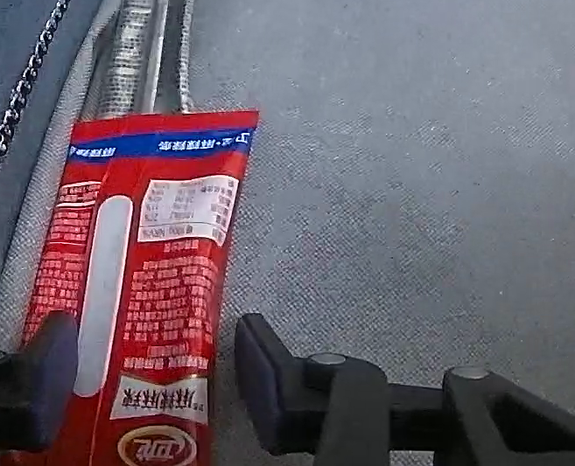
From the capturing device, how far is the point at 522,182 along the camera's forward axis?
0.689 ft

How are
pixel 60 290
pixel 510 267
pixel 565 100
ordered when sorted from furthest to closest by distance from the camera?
pixel 565 100
pixel 510 267
pixel 60 290

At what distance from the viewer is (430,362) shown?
171 mm

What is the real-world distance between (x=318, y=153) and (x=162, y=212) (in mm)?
57

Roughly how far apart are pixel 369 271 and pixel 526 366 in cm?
5.3

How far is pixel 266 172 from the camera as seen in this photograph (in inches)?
8.00

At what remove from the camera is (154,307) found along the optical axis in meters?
0.16

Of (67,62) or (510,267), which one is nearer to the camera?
(510,267)

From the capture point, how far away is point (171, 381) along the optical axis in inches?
5.83

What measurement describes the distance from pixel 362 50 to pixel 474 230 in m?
0.09

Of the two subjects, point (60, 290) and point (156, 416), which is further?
point (60, 290)

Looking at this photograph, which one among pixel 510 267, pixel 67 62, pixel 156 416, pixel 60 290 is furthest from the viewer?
pixel 67 62

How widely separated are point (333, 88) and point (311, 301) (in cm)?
8.5

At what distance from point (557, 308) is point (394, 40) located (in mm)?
122

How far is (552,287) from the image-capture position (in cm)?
18.7

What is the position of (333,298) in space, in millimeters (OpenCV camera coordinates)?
(13, 18, 180)

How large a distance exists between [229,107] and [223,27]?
4.6cm

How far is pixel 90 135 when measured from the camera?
202mm

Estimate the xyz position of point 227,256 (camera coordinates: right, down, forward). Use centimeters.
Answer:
(-1.6, 0.6, 17.6)

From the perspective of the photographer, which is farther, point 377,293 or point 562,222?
point 562,222

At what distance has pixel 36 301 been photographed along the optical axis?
0.539 ft

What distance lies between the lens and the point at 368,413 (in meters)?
0.09

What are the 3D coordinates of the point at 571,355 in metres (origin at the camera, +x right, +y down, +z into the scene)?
(0.084, 0.036, 0.174)
